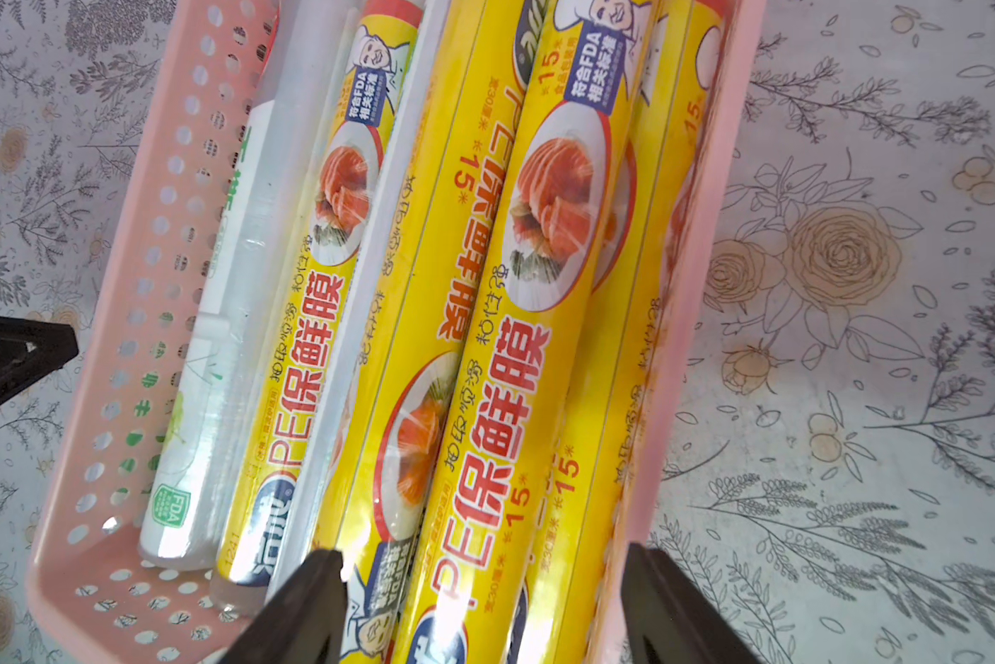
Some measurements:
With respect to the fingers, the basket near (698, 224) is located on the right.
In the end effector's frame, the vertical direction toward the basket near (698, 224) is up.
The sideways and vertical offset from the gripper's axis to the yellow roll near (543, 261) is 2.1 centimetres to the right and 2.8 centimetres up.
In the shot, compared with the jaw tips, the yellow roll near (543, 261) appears higher.
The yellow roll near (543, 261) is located 10.0 centimetres from the end effector's fingertips.
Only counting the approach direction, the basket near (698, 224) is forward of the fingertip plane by 7.3 centimetres.
